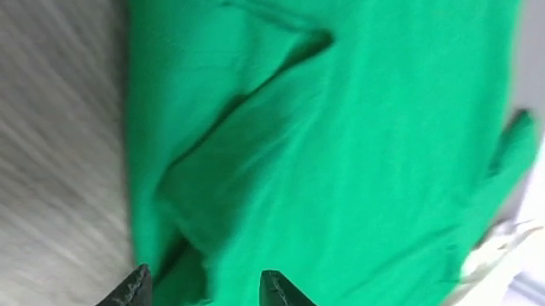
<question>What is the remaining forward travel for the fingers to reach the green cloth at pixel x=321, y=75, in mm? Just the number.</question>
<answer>81</answer>
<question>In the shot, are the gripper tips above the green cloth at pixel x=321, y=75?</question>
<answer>no</answer>
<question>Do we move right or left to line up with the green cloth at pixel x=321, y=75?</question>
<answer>right</answer>
